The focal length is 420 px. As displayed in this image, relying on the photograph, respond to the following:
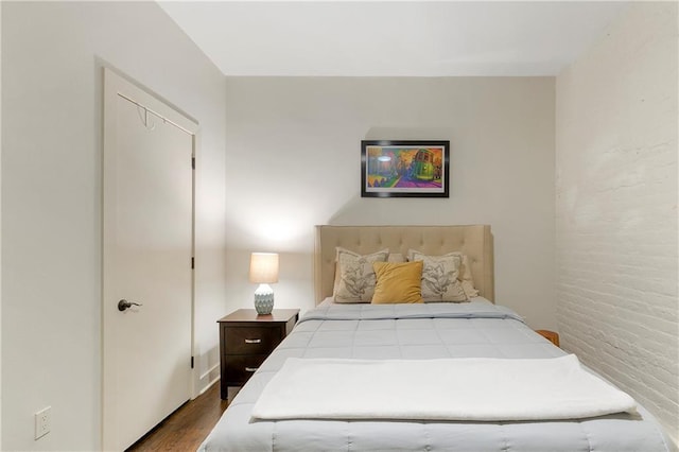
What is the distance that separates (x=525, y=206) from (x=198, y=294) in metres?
2.79

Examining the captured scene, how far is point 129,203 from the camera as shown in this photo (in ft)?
7.50

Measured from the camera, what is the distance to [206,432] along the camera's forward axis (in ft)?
8.27

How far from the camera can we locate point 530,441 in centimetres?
120

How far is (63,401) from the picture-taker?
1.79 m

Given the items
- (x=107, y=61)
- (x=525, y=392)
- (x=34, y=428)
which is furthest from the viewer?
(x=107, y=61)

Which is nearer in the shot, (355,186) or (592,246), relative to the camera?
(592,246)

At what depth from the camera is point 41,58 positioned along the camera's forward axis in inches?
66.3

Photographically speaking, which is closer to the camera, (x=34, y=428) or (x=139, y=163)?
(x=34, y=428)

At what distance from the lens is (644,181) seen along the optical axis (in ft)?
8.13

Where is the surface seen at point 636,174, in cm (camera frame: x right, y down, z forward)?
(180, -31, 256)

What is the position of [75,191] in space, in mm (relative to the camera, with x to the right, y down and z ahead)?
(-1174, -153, 1871)

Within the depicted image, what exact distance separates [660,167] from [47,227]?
306 cm

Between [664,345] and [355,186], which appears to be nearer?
[664,345]

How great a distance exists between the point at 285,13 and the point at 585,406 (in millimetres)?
2612

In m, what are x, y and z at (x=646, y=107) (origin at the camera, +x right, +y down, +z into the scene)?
(1.80, -0.69, 2.46)

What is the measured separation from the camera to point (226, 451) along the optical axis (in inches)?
48.4

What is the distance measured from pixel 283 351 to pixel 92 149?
4.30ft

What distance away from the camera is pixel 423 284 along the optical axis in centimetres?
304

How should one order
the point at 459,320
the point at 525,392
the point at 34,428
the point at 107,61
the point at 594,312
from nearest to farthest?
the point at 525,392
the point at 34,428
the point at 107,61
the point at 459,320
the point at 594,312

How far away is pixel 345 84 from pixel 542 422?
10.2 feet

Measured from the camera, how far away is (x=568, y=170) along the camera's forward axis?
3.42 meters

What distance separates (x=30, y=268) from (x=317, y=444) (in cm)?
129
